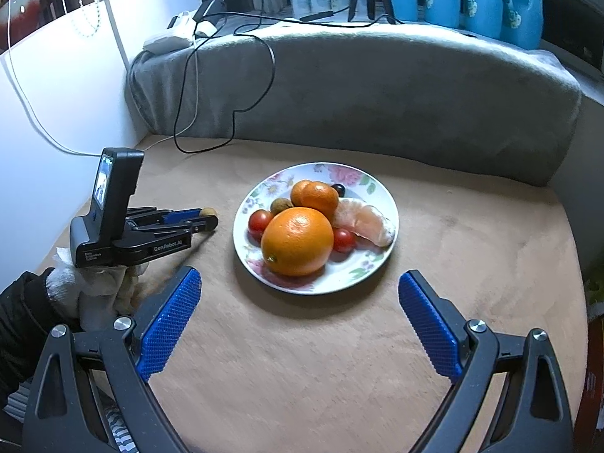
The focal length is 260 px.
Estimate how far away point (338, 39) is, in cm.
27.3
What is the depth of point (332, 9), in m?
0.630
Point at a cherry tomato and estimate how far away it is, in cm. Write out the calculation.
Position in the image: (259, 219)
Edge pixels: (251, 235), (265, 210)
Span in pixels = sqrt((265 - 251)^2 + (235 - 210)^2) = 29 px
Real span ≈ 3.1 cm
Depth = focal length * real span / span in pixels = 260 * 3.1 / 29 = 27.8 cm
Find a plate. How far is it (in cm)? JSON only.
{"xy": [342, 270], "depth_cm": 23.7}
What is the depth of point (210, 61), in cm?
36.0
